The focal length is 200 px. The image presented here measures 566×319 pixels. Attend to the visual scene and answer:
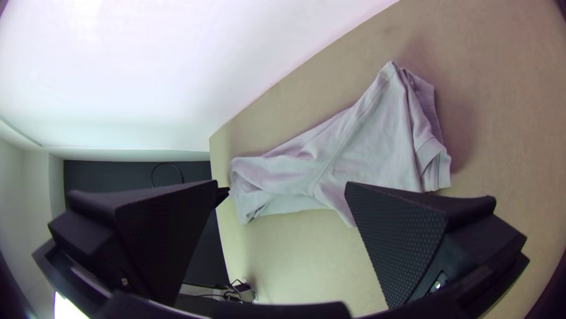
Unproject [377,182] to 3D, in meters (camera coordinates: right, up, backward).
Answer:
(0.135, -0.068, -0.258)

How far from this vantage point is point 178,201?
0.069 metres

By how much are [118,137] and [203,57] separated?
76.7 cm

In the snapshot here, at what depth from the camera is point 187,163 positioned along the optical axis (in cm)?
175.6

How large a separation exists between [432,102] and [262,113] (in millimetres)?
416

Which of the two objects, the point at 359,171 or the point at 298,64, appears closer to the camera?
the point at 359,171

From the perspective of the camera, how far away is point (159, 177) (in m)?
1.561

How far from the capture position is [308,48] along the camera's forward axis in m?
0.389

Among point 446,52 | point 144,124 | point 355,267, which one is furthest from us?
point 144,124

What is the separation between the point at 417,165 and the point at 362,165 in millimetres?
98

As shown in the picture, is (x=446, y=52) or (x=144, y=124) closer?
(x=446, y=52)

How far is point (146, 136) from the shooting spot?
0.811 m

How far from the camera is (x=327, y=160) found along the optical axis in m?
0.332

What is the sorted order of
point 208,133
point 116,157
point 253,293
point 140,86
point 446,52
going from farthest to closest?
point 116,157 → point 208,133 → point 253,293 → point 140,86 → point 446,52

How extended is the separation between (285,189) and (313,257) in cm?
16.0

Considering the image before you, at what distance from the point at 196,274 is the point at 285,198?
5.788 feet

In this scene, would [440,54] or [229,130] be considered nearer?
[440,54]

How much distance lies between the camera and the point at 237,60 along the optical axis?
41.1 centimetres

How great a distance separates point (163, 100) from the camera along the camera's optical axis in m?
0.523

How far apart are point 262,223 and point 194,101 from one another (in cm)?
41.0

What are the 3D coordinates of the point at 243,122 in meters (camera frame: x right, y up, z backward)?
(-0.119, 0.038, -0.627)

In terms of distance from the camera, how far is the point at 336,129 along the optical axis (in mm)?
313

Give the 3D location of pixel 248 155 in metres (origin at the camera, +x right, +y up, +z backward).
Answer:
(-0.100, -0.061, -0.600)
